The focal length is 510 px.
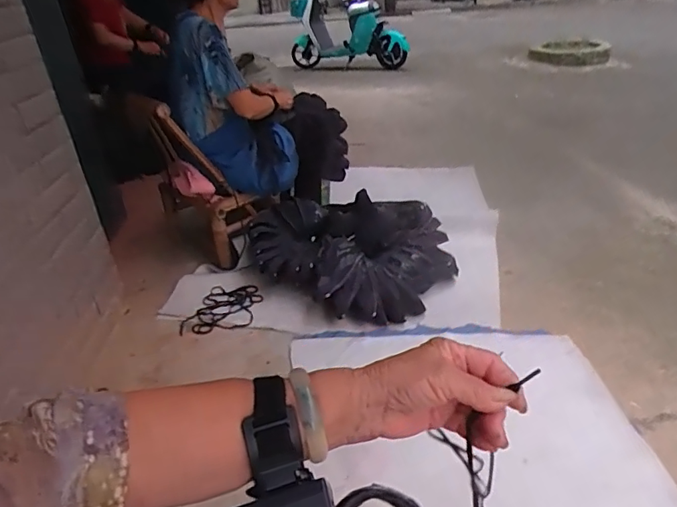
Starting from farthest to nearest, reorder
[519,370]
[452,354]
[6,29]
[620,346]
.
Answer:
[620,346] → [519,370] → [6,29] → [452,354]

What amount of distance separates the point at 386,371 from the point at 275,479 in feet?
0.34

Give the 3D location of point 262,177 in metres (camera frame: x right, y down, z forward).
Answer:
(-0.239, -0.241, 1.619)

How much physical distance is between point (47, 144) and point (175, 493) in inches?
44.11

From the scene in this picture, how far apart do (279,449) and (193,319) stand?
1227 mm

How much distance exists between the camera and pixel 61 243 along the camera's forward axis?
4.063 ft

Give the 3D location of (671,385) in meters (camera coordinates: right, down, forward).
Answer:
(0.838, 0.333, 1.233)

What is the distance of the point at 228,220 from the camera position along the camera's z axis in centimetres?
169.9

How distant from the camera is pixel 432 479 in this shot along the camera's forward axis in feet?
3.44

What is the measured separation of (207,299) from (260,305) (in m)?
0.18

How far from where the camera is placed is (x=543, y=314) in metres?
1.51

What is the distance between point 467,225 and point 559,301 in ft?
1.51

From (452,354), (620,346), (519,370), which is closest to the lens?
(452,354)

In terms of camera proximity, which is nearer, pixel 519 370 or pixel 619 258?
pixel 519 370

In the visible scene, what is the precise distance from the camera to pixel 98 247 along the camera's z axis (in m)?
1.41

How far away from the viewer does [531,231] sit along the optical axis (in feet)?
7.01

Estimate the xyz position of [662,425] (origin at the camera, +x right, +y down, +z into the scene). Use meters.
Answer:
(0.746, 0.395, 1.128)

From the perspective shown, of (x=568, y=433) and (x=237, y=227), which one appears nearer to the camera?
(x=568, y=433)

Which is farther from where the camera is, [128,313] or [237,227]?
[237,227]

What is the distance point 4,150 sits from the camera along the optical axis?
1064 mm

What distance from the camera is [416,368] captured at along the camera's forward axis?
35.1cm

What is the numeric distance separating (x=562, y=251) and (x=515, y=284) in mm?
258

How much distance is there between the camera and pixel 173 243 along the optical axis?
1.75 m
